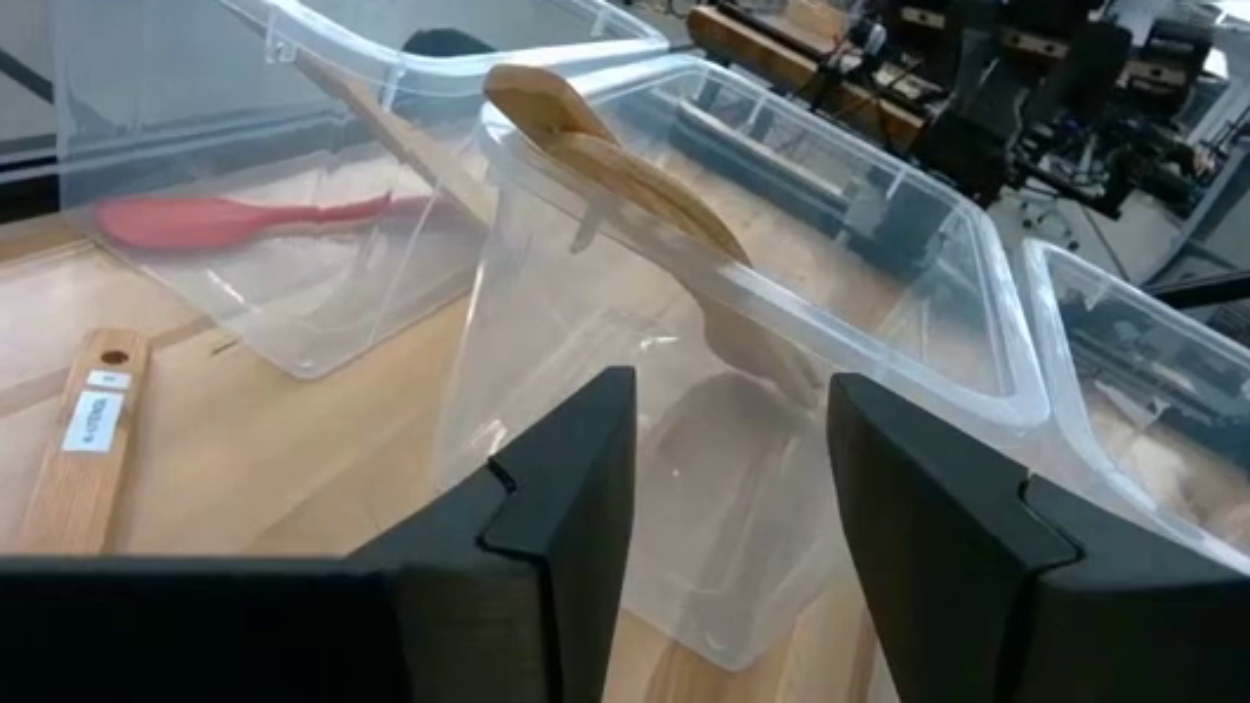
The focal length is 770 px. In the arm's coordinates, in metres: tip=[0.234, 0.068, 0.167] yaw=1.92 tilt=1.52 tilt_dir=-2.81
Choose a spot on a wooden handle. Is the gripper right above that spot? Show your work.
Wooden handle: at (79, 454)
Spot straight below the gripper: below the picture
Error right in the picture ≈ -0.151 m
Error up in the picture ≈ 0.112 m
Picture right, in the arm's axes = (cos(yaw), sin(yaw)) = (cos(1.92), sin(1.92)) = (-0.342, 0.940)
Picture up, in the arm's axes = (-sin(yaw), cos(yaw)) = (-0.940, -0.342)
Move = error right × picture right + error up × picture up = -0.151 × (-0.342, 0.940) + 0.112 × (-0.940, -0.342) = (-0.054, -0.180) m
Target = tip + move = (0.234, 0.068) + (-0.054, -0.180) = (0.180, -0.112) m
Length of the move = √((-0.054)² + (-0.180)²) = 0.188 m
Lined up (within 0.02 m)? 0.188 ≥ 0.02, so no
